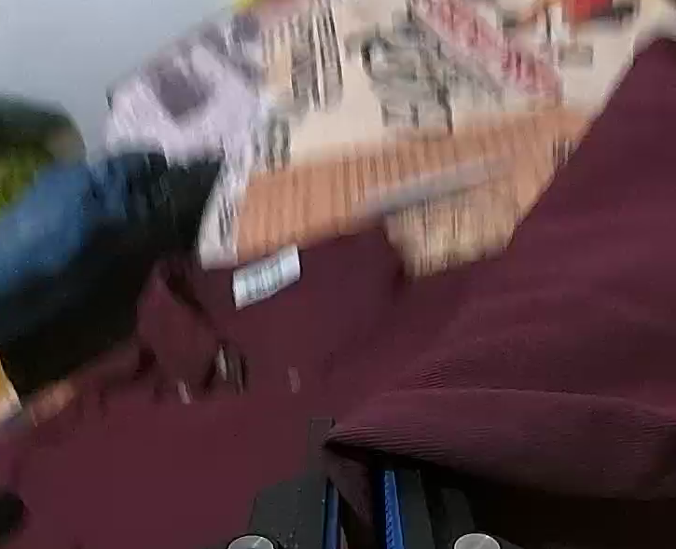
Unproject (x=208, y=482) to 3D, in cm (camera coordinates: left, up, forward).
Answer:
(7.3, -11.6, 30.3)

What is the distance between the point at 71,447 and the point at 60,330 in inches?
4.63

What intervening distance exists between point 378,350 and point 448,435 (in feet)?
0.73

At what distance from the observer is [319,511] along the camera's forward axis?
0.286 ft

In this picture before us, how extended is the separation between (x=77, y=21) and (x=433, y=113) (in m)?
1.50

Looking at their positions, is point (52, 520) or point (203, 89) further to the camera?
point (203, 89)

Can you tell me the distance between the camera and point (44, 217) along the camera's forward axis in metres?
0.56

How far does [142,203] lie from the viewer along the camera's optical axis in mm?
475

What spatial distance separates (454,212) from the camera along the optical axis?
397mm

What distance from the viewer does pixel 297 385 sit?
1.102ft

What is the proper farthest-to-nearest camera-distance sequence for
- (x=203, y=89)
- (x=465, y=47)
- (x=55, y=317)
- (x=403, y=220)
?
(x=203, y=89) > (x=465, y=47) > (x=55, y=317) > (x=403, y=220)

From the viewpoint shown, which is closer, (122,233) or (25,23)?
(122,233)

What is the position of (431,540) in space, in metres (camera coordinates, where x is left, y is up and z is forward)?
(-0.014, -0.040, 0.079)

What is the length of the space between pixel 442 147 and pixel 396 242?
9.5cm

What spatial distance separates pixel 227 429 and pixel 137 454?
3.16 inches

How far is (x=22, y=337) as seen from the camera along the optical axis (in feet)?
1.63

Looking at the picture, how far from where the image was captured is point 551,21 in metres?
0.52

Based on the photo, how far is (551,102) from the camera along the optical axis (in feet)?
1.38

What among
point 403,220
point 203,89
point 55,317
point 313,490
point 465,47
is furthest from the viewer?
point 203,89

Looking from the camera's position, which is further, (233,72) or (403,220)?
(233,72)

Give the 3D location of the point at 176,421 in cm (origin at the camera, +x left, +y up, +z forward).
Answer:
(10.9, -9.8, 36.7)

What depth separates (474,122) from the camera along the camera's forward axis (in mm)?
442

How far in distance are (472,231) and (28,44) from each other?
1758mm
